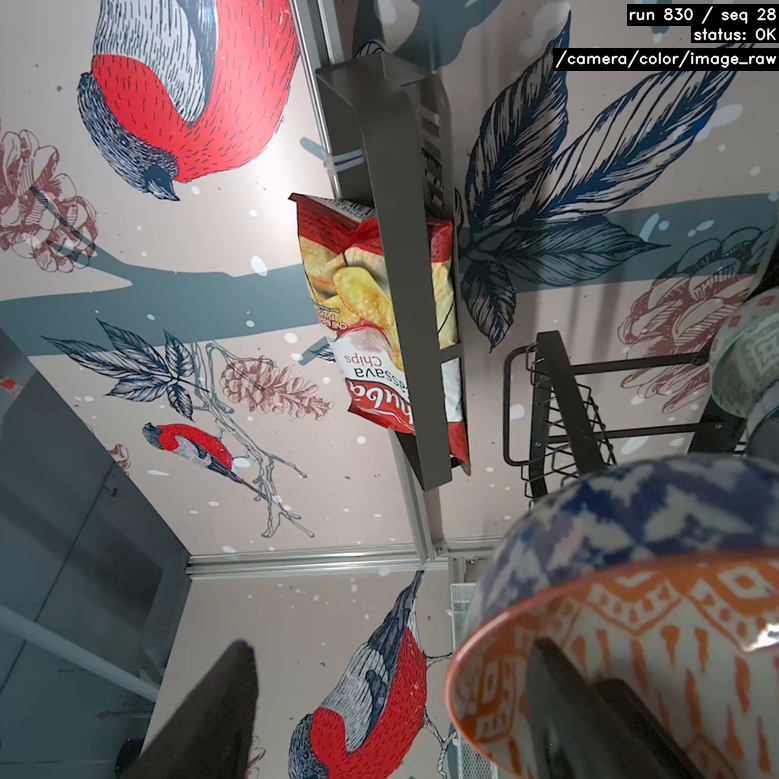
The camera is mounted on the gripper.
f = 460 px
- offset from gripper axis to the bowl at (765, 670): 4 inches to the right, 2 inches down.
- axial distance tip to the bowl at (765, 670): 1 inch.
